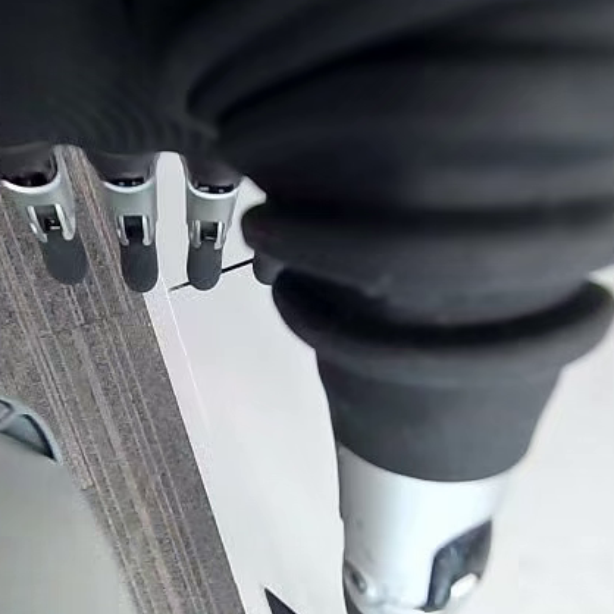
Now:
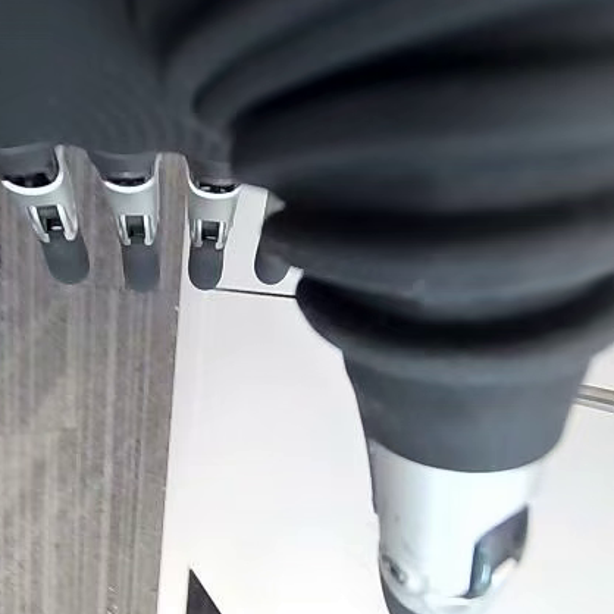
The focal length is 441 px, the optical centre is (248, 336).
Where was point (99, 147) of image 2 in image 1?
on the gripper
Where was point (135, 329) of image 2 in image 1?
[116, 362]
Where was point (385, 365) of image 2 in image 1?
on the gripper
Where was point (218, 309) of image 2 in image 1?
[187, 308]
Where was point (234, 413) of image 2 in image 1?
[243, 413]
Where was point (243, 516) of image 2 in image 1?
[292, 519]
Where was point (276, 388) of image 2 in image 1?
[271, 370]
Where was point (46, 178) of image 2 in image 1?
on the gripper
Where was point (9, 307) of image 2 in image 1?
out of view
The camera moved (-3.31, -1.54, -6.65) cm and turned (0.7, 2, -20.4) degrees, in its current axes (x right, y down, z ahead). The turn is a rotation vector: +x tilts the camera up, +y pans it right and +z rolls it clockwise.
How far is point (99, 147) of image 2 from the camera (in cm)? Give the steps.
Match in image 1: it moves with the camera, so can't triangulate
Depth by eye ≈ 9.0 cm
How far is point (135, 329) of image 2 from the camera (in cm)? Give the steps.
Match in image 1: (116, 362)
Lens distortion: small
Corrected for the turn = (116, 362) rotated by (-0.7, -2, 20.4) degrees = (98, 317)
Shift in x = 98 − 135 = -37 px
Pixels from centre = 98 − 248 = -150 px
Depth = (focal length × move right − pixels from centre × move ahead) ÷ shift = (441 × (-3.31) − (-150) × (-6.65)) ÷ (-37) = (-1459.71 − 997.5) ÷ (-37) = -2457.21 ÷ (-37) = 66.4 cm
